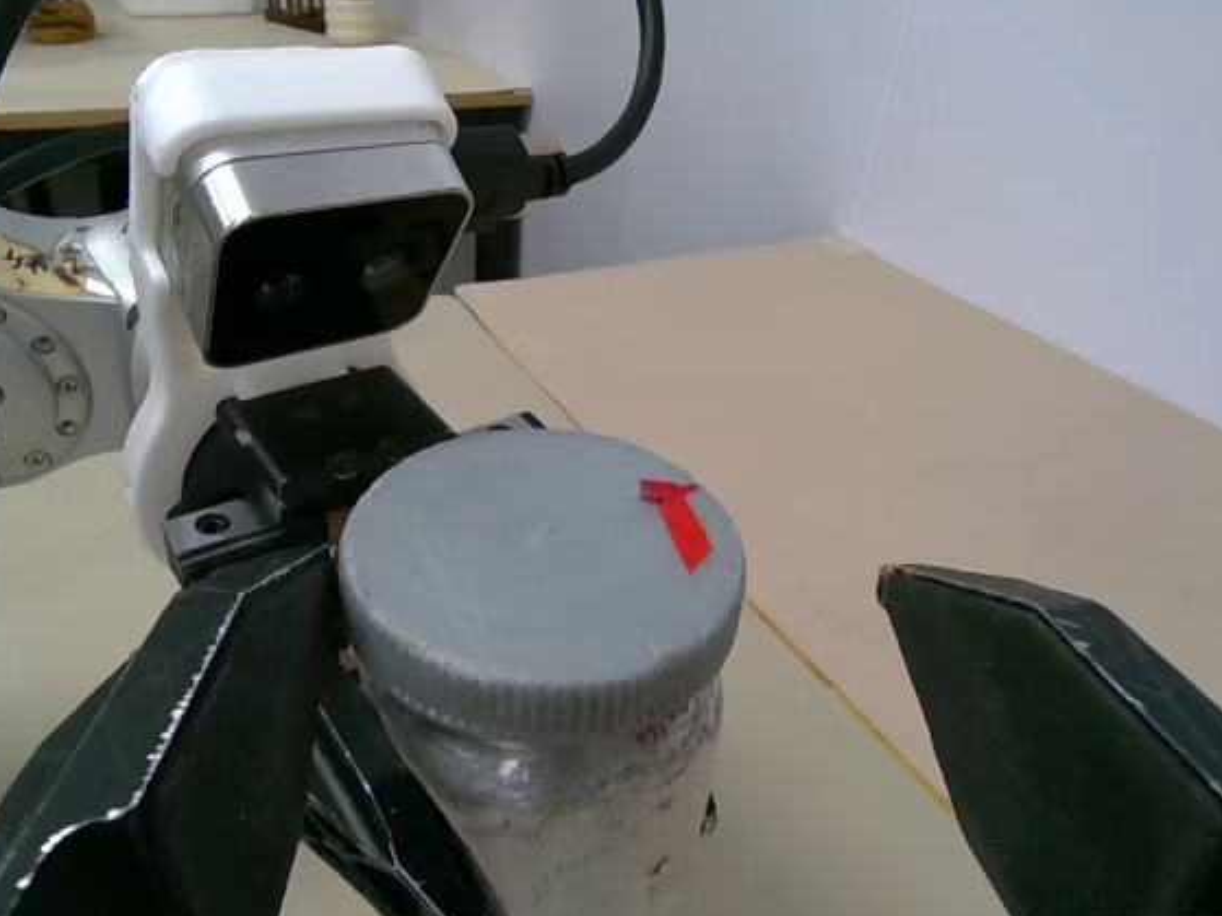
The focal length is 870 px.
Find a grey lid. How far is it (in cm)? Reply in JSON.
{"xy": [525, 602], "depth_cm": 8.9}
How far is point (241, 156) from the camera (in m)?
0.12
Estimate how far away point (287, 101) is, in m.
0.12
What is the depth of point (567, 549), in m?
0.10
